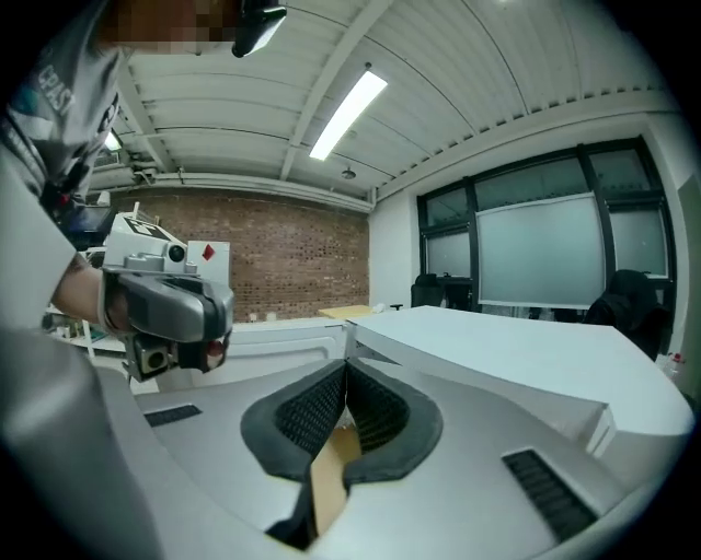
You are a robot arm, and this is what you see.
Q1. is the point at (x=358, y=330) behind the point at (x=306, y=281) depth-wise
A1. Nope

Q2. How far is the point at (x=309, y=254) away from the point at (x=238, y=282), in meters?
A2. About 1.31 metres

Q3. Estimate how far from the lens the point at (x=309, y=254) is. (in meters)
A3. About 2.95 metres

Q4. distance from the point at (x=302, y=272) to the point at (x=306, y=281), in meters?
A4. About 0.17 metres

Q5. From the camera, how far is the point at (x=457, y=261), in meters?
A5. About 2.28 metres

